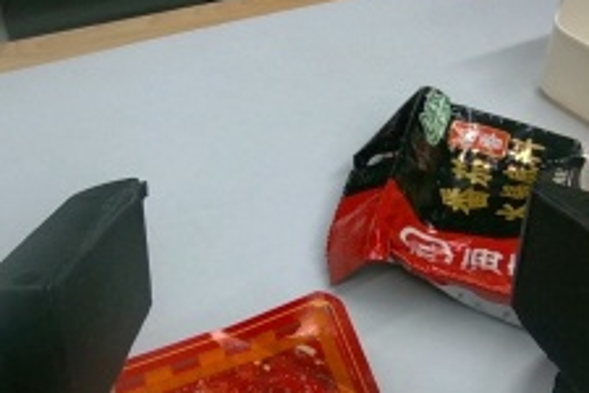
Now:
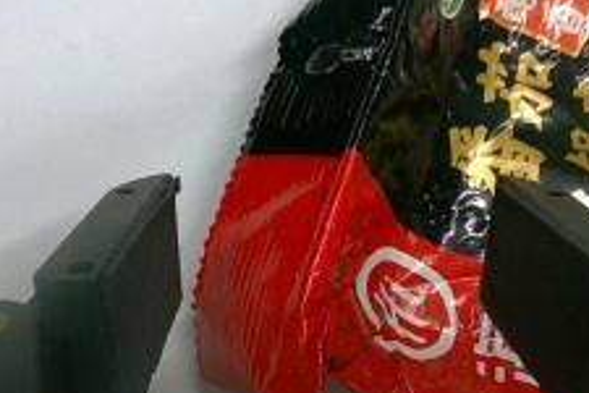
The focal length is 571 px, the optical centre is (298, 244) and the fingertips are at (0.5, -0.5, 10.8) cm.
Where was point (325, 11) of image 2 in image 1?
[373, 144]
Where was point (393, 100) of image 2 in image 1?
[408, 170]
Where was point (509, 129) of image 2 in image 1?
[470, 188]
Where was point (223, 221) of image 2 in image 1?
[336, 220]
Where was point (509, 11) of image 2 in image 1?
[463, 141]
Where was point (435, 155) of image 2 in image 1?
[433, 198]
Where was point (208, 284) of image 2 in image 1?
[333, 239]
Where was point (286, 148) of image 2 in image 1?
[361, 190]
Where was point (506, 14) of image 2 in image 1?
[462, 143]
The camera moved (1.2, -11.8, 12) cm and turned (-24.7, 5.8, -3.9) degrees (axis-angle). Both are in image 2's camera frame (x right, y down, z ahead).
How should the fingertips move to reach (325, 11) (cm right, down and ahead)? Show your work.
In image 1: (373, 144)
Lens distortion: small
With the camera's turn undone = (373, 144) rotated by (24.7, -5.8, 3.9) degrees = (340, -143)
Shift in y = -143 - 11 = -154 px
Pixels from centre = -143 - 244 = -387 px
Depth = (focal length × move down - pixels from centre × move ahead) / shift = (571 × (-11.8) - (-387) × 12) / (-154) = (-6737.8 - (-4644)) / (-154) = -2093.8 / (-154) = 13.6 cm
Right of the camera = (x - centre x) × depth / focal length = (325 - 298) × 13.6 / 571 = 0.6 cm
Down from the camera = (y - centre y) × depth / focal length = (11 - 244) × 13.6 / 571 = -5.5 cm
From the fingertips = (right, down, depth) - fingertips = (0.6, -5.5, 13.6) - (0.5, -0.5, 10.8) = (0.1, -5.0, 2.8) cm
Would the fingertips close on that exact spot? no
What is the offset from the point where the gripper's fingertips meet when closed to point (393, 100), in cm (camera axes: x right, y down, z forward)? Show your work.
In image 1: (408, 170)
Lens distortion: small
With the camera's turn undone = (408, 170) rotated by (24.7, -5.8, 3.9) degrees = (376, -103)
Shift in y = -103 - 100 = -203 px
Pixels from centre = -103 - 244 = -347 px
Depth = (focal length × move down - pixels from centre × move ahead) / shift = (571 × (-11.8) - (-347) × 12) / (-203) = (-6737.8 - (-4164)) / (-203) = -2573.8 / (-203) = 12.7 cm
Right of the camera = (x - centre x) × depth / focal length = (393 - 298) × 12.7 / 571 = 2.1 cm
Down from the camera = (y - centre y) × depth / focal length = (100 - 244) × 12.7 / 571 = -3.2 cm
From the fingertips = (right, down, depth) - fingertips = (2.1, -3.2, 12.7) - (0.5, -0.5, 10.8) = (1.6, -2.7, 1.9) cm
Would the fingertips close on that exact spot? no
